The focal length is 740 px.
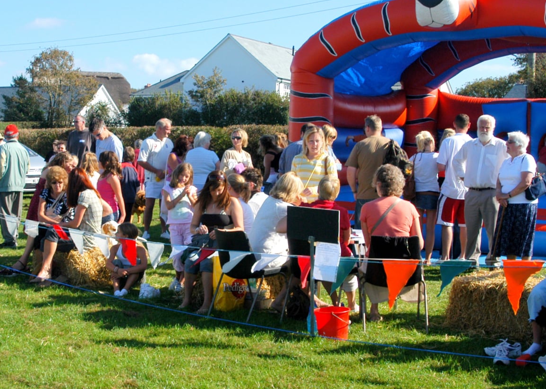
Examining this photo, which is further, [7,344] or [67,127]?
[67,127]

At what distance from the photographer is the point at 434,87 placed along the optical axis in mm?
12772

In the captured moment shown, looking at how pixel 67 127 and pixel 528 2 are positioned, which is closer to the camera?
pixel 528 2

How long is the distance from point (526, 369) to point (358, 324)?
149 centimetres

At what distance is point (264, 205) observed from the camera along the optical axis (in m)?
6.22

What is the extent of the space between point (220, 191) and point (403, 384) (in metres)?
2.58

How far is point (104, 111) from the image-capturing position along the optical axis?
3865 centimetres

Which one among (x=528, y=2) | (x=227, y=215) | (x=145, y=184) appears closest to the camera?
(x=227, y=215)

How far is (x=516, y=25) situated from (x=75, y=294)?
6.20 metres

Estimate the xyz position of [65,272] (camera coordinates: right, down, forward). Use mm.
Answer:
(-2196, 828, 7702)

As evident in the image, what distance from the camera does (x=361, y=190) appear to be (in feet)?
27.0

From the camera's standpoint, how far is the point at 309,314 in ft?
18.5

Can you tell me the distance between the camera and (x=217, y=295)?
21.0ft

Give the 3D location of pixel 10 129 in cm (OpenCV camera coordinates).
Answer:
(-363, -90, 1007)

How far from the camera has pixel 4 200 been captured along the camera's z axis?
33.7 feet

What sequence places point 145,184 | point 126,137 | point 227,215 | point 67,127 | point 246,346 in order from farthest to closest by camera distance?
point 67,127 → point 126,137 → point 145,184 → point 227,215 → point 246,346

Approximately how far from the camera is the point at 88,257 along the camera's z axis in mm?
7546

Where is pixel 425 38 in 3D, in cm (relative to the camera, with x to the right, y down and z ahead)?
(201, -206, 987)

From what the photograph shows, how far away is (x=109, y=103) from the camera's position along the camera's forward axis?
47118 mm

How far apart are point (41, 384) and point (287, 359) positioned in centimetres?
167

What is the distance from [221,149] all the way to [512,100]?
589 inches

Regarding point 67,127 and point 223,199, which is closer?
point 223,199

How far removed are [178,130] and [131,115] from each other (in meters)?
8.55
